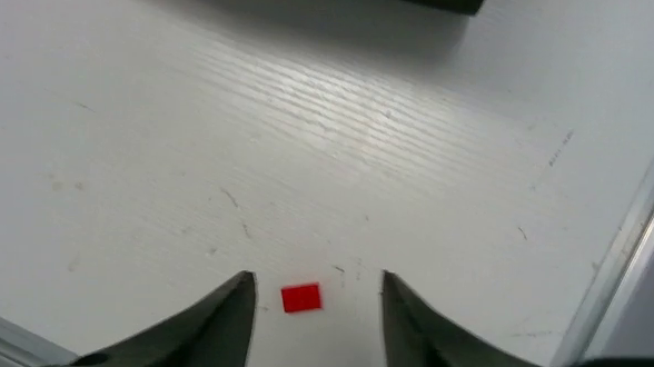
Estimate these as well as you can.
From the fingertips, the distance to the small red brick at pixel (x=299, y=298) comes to 0.135m.
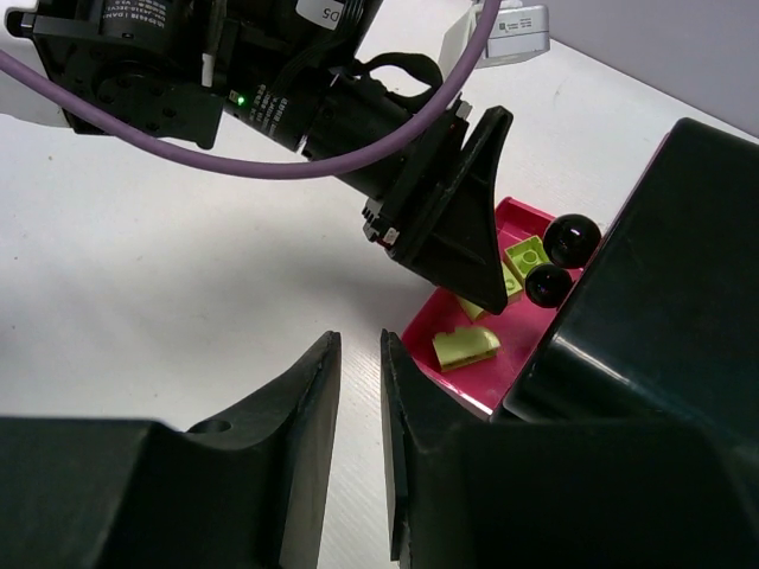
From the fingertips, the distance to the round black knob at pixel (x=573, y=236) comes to 0.156m.
